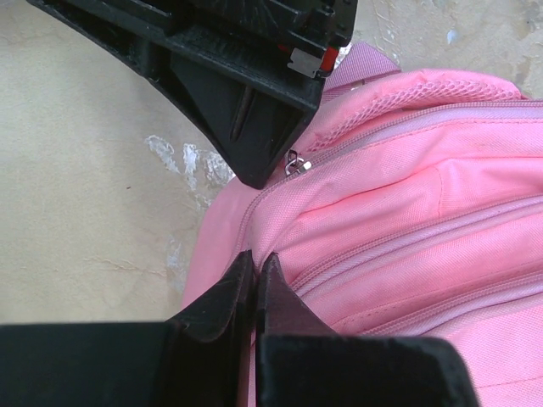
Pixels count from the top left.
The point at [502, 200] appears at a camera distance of 6.8 in.
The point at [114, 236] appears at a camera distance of 9.7 in.
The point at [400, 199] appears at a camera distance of 6.4 in.
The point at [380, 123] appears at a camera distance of 6.5 in.
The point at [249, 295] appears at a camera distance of 3.7 in.
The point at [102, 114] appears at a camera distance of 9.2 in.
